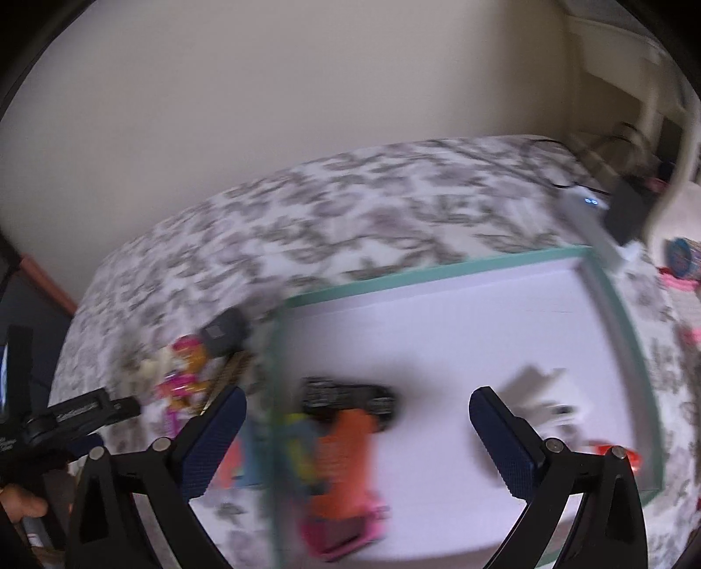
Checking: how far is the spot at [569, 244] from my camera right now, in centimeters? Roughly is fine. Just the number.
21

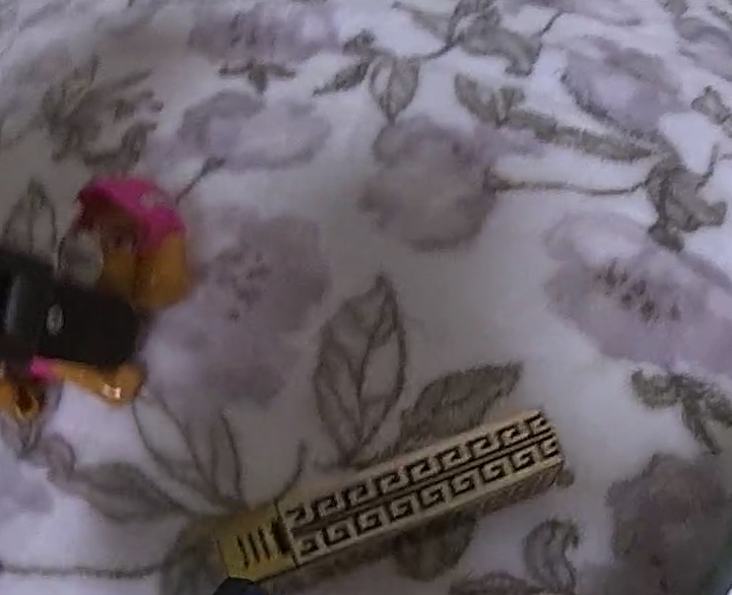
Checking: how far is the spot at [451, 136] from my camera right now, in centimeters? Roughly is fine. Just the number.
22

